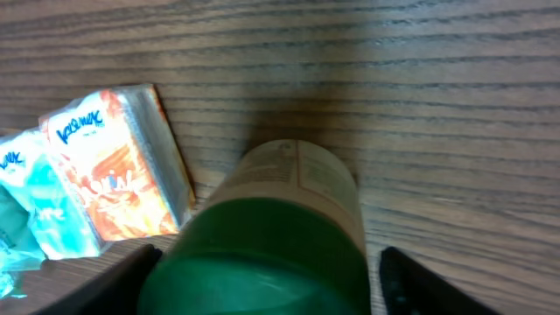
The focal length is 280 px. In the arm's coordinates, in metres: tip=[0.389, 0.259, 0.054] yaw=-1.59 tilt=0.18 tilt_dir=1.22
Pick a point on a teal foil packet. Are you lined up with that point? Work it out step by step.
Teal foil packet: at (63, 230)
Where the gripper would land: (296, 182)
Error right in the picture ≈ -0.123 m
Error up in the picture ≈ -0.026 m
Picture right, in the arm's axes = (cos(yaw), sin(yaw)) = (cos(-1.59), sin(-1.59)) = (-0.019, -1.000)
Picture up, in the arm's axes = (-sin(yaw), cos(yaw)) = (1.000, -0.019)
Move = error right × picture right + error up × picture up = -0.123 × (-0.019, -1.000) + (-0.026) × (1.000, -0.019) = (-0.024, 0.123) m
Goal = tip + move = (0.389, 0.259) + (-0.024, 0.123) = (0.365, 0.382) m
Distance to move = √((-0.024)² + 0.123²) = 0.125 m
Lined up (within 0.02 m)? 0.125 ≥ 0.02, so no
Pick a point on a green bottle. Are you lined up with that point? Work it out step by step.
Green bottle: at (265, 258)
Where the gripper would land: (296, 182)
Error right in the picture ≈ 0.002 m
Error up in the picture ≈ 0.022 m, after correcting for the viewing angle (in raw pixels, the point is below the landing spot)
Picture right, in the arm's axes = (cos(yaw), sin(yaw)) = (cos(-1.59), sin(-1.59)) = (-0.019, -1.000)
Picture up, in the arm's axes = (-sin(yaw), cos(yaw)) = (1.000, -0.019)
Move = error right × picture right + error up × picture up = 0.002 × (-0.019, -1.000) + 0.022 × (1.000, -0.019) = (0.022, -0.002) m
Goal = tip + move = (0.389, 0.259) + (0.022, -0.002) = (0.411, 0.257) m
Distance to move = √(0.022² + (-0.002)²) = 0.022 m
Lined up (within 0.02 m)? 0.022 ≥ 0.02, so no
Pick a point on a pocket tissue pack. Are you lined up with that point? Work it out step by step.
Pocket tissue pack: at (115, 157)
Where the gripper would land: (296, 182)
Error right in the picture ≈ -0.081 m
Error up in the picture ≈ 0.018 m
Picture right, in the arm's axes = (cos(yaw), sin(yaw)) = (cos(-1.59), sin(-1.59)) = (-0.019, -1.000)
Picture up, in the arm's axes = (-sin(yaw), cos(yaw)) = (1.000, -0.019)
Move = error right × picture right + error up × picture up = -0.081 × (-0.019, -1.000) + 0.018 × (1.000, -0.019) = (0.020, 0.081) m
Goal = tip + move = (0.389, 0.259) + (0.020, 0.081) = (0.409, 0.340) m
Distance to move = √(0.020² + 0.081²) = 0.083 m
Lined up (within 0.02 m)? 0.083 ≥ 0.02, so no
